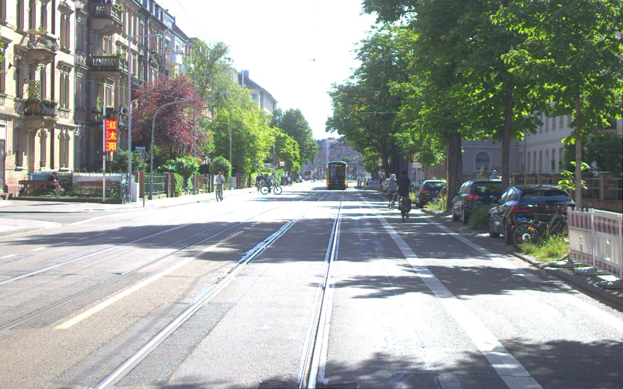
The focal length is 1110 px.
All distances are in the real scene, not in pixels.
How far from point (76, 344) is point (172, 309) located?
2654 mm

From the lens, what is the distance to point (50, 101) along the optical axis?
197ft

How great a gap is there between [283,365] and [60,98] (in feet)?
176

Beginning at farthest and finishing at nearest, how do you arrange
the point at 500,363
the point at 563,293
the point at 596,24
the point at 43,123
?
the point at 43,123, the point at 596,24, the point at 563,293, the point at 500,363

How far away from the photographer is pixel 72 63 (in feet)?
219

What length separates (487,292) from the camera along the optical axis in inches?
604

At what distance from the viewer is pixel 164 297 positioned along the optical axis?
13596 mm

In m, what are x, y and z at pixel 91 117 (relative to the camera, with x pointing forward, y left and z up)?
(72.85, 14.25, 4.75)

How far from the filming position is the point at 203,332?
10878mm

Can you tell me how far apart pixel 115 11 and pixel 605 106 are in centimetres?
5707

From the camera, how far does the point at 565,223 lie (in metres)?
24.3

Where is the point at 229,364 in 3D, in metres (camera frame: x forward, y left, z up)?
(9.05, 0.65, -1.41)

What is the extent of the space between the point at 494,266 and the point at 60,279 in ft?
26.1

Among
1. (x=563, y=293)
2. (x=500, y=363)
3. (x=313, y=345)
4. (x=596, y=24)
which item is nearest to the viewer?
(x=500, y=363)

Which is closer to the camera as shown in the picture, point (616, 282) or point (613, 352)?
point (613, 352)

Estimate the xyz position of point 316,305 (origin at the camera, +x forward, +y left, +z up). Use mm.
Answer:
(12845, -82, -1318)

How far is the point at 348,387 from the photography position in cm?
806

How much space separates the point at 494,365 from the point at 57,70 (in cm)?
5844

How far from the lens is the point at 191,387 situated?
8.00 m

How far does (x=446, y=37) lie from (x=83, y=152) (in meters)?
39.9

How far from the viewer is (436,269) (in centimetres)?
1858

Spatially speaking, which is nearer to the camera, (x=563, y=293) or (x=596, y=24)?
(x=563, y=293)

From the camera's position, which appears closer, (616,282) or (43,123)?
(616,282)
